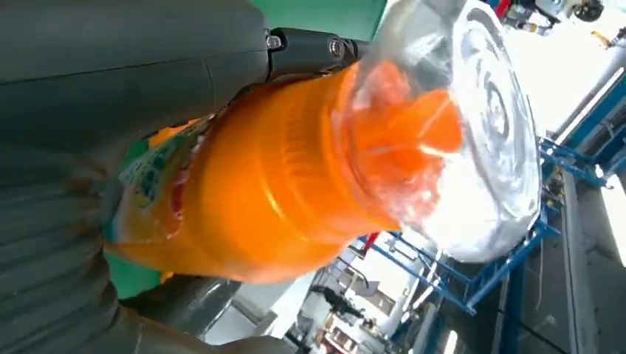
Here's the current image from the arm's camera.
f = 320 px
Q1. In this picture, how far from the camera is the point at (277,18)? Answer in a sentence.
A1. The distance between the lens and the point at (277,18) is 462 millimeters.

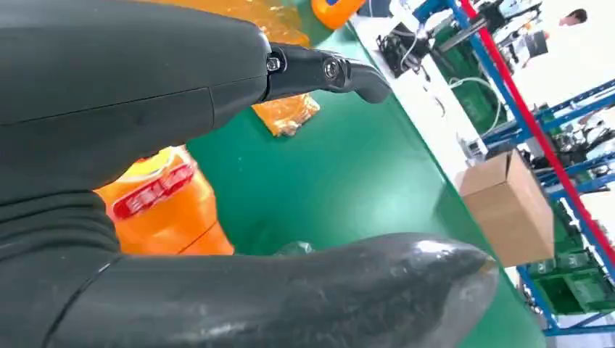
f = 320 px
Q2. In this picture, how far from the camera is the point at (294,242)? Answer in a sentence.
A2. The distance between the lens and the point at (294,242) is 344 millimeters.

